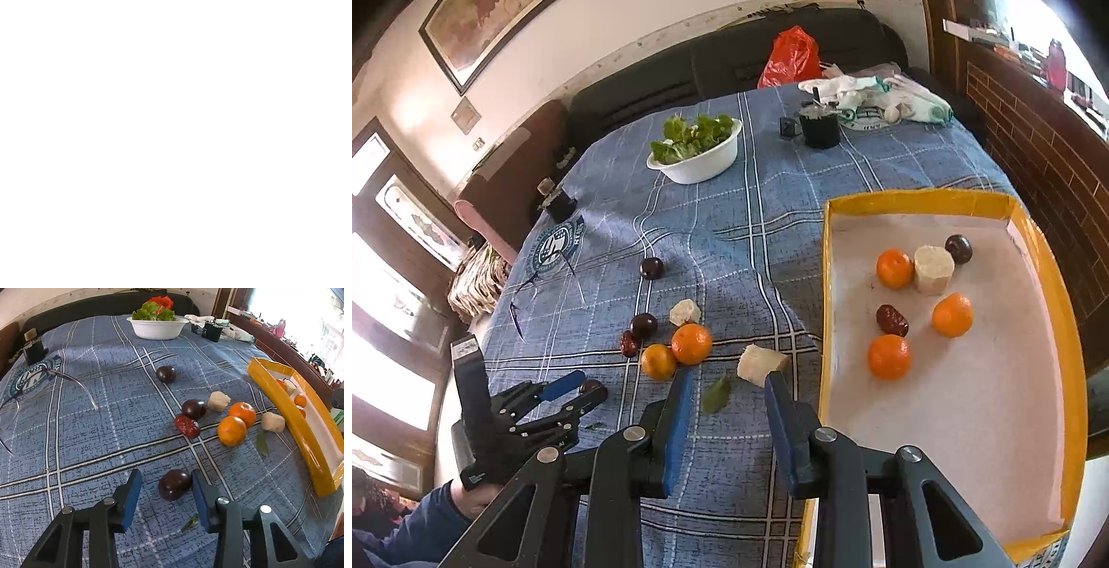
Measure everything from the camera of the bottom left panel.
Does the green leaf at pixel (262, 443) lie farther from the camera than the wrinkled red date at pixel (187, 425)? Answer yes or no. yes
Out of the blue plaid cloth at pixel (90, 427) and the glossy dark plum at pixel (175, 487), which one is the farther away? blue plaid cloth
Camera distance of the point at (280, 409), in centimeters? 21.7
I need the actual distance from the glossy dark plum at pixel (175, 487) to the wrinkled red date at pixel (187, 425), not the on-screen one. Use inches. 2.7
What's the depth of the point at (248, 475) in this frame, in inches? 5.6
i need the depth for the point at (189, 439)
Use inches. 6.2
